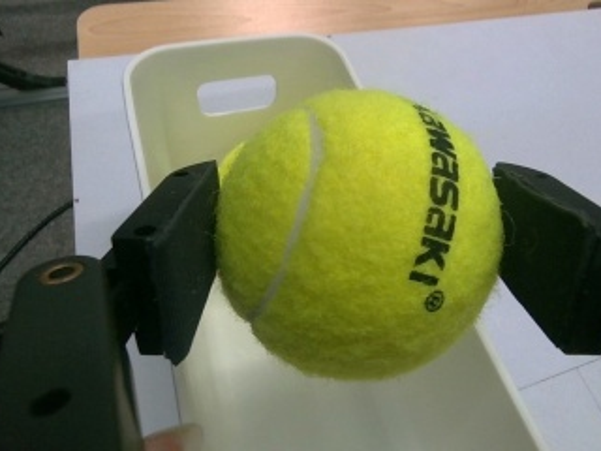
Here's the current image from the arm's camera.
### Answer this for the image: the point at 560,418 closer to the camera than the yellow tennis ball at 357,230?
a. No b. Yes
a

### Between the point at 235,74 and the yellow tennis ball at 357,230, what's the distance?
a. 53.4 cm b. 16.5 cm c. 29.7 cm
b

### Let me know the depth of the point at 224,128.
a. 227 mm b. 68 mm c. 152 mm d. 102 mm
a

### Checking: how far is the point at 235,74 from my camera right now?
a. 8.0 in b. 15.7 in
a

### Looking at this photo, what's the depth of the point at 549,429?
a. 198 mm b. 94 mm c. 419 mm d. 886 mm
a

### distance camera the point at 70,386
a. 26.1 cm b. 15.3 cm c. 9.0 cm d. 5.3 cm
d

